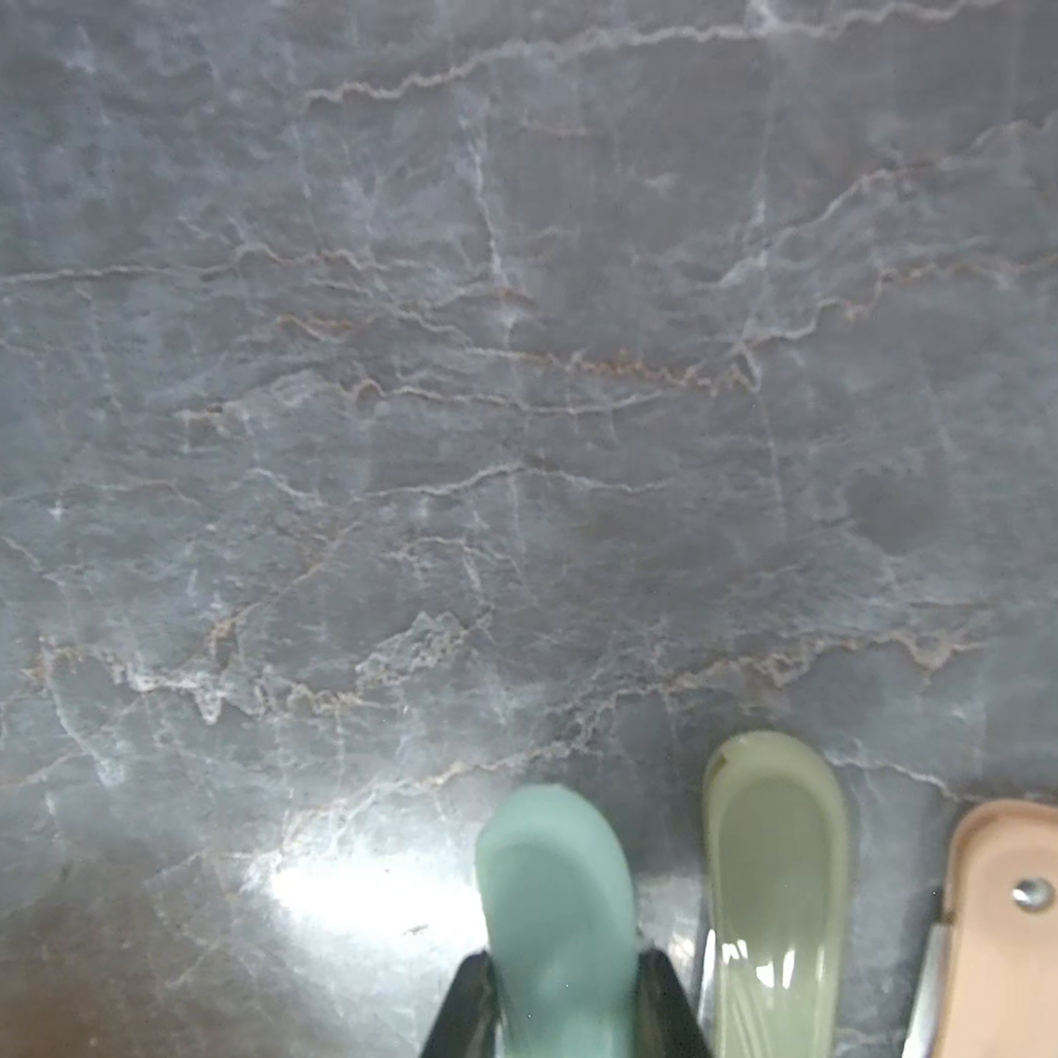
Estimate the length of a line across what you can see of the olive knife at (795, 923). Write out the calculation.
Actual size ≈ 2.3 cm
Endpoints: (705, 920), (848, 926)
Size in pixels = √((848 − 705)² + (926 − 920)²) = 143 px
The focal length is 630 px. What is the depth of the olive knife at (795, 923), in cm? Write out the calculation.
Distance from the camera = focal length × actual size / size in pixels = 630 × 2.3 / 143 = 10.1 cm
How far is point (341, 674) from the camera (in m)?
0.111
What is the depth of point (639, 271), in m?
0.097
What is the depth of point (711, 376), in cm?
9.8
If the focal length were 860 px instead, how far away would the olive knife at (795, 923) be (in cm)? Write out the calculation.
Distance from the camera = focal length × actual size / size in pixels = 860 × 2.3 / 143 = 13.8 cm
